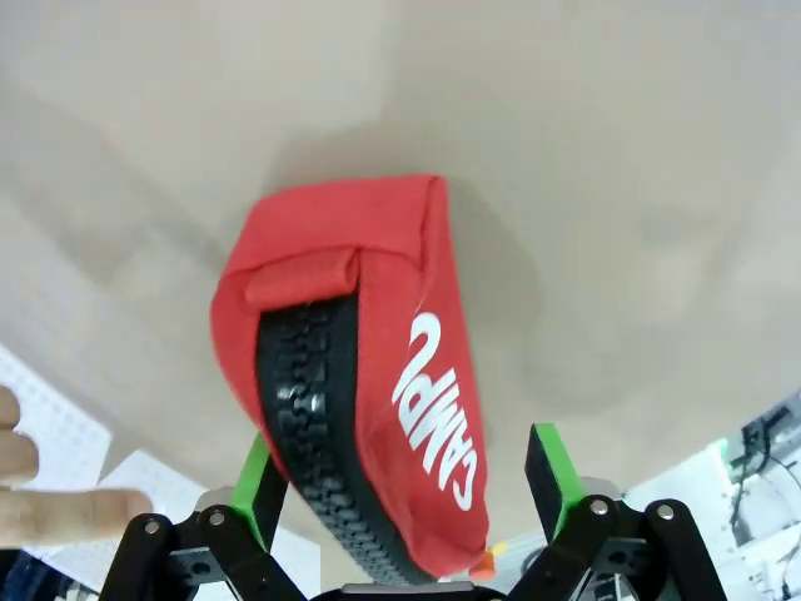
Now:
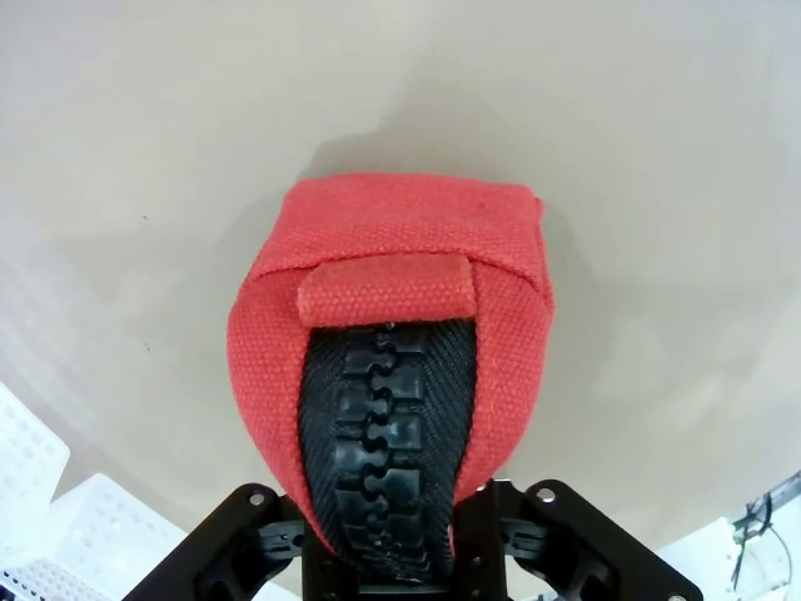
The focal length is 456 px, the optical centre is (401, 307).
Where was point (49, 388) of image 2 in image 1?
[89, 384]
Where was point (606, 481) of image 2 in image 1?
[559, 422]
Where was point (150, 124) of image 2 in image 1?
[142, 179]
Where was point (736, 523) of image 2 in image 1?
[733, 462]
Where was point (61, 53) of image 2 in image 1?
[63, 131]
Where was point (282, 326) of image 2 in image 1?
[235, 325]
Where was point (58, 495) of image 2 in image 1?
[105, 474]
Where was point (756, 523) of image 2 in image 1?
[755, 457]
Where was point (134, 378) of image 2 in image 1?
[158, 367]
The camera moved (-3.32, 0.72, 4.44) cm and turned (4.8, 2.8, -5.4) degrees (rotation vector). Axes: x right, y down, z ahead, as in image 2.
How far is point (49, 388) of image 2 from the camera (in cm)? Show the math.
Match in image 1: (89, 384)
Lens distortion: too large to triangulate
Depth ≈ 19.2 cm
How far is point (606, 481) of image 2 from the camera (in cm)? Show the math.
Match in image 1: (559, 422)
Lens distortion: too large to triangulate
Depth ≈ 21.4 cm
